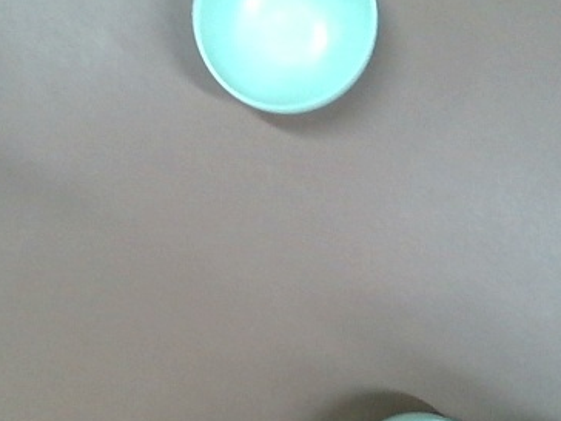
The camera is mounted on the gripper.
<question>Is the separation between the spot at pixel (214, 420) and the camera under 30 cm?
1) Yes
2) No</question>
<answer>2) No</answer>
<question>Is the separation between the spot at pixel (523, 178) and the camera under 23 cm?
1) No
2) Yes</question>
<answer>1) No</answer>
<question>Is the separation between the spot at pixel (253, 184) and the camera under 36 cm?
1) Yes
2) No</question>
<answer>2) No</answer>
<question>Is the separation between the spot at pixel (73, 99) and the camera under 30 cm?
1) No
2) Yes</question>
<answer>1) No</answer>
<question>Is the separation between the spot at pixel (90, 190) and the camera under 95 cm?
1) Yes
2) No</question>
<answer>1) Yes</answer>
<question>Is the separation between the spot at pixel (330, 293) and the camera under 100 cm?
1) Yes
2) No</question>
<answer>1) Yes</answer>
